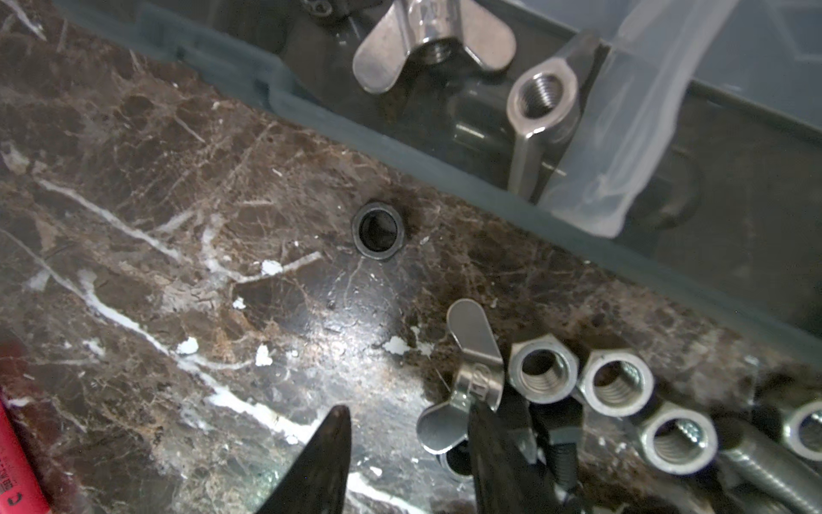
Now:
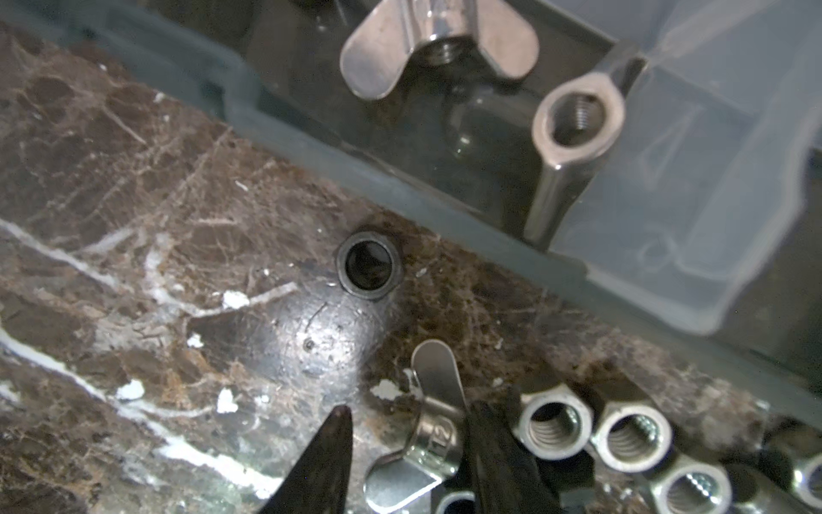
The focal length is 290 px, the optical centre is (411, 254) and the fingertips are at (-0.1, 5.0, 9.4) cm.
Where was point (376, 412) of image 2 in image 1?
[387, 366]
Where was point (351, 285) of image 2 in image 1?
[364, 248]
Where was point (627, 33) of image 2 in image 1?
[588, 24]
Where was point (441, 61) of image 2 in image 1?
[434, 60]
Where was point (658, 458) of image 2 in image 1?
[642, 403]
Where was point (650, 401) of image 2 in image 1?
[633, 351]
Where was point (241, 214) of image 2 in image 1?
[276, 196]
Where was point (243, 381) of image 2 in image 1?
[277, 337]
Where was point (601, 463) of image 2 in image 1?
[589, 409]
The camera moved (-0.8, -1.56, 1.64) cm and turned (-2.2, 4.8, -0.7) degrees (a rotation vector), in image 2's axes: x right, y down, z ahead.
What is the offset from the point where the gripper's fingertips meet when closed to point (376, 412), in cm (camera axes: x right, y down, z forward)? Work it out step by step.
Match in image 1: (387, 366)
Lens distortion: small
With the camera's turn undone = (387, 366) rotated by (2.2, -4.8, 0.7) degrees = (362, 354)
Disparity in y = 354 - 412 = -58 px
Pixels from centre = 354 - 254 = 100 px
Depth = (focal length × move down - pixels from centre × move ahead) / disparity = (290 × (-1.56) - 100 × 1.64) / (-58) = (-452.4 - 164) / (-58) = -616.4 / (-58) = 10.6 cm
Right of the camera ≈ -1.3 cm
Down from the camera ≈ 5.4 cm
From the fingertips = (right, down, depth) - fingertips = (-1.3, 5.4, 10.6) - (-0.1, 5.0, 9.4) = (-1.2, 0.4, 1.2) cm
If I closed now, would that point be between the fingertips? maybe
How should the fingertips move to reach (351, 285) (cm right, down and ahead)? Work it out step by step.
Match in image 1: (364, 248)
Lens distortion: small
With the camera's turn undone = (364, 248) rotated by (2.2, -4.8, 0.7) degrees = (339, 236)
Disparity in y = 236 - 285 = -49 px
Pixels from centre = 236 - 254 = -18 px
Depth = (focal length × move down - pixels from centre × move ahead) / disparity = (290 × (-1.56) - (-18) × 1.64) / (-49) = (-452.4 - (-29.52)) / (-49) = -422.88 / (-49) = 8.6 cm
Right of the camera = (x - centre x) × depth / focal length = (351 - 411) × 8.6 / 290 = -1.8 cm
Down from the camera = (y - centre y) × depth / focal length = (285 - 254) × 8.6 / 290 = 0.9 cm
From the fingertips = (right, down, depth) - fingertips = (-1.8, 0.9, 8.6) - (-0.1, 5.0, 9.4) = (-1.7, -4.1, -0.8) cm
If I closed now, would that point be between the fingertips? no
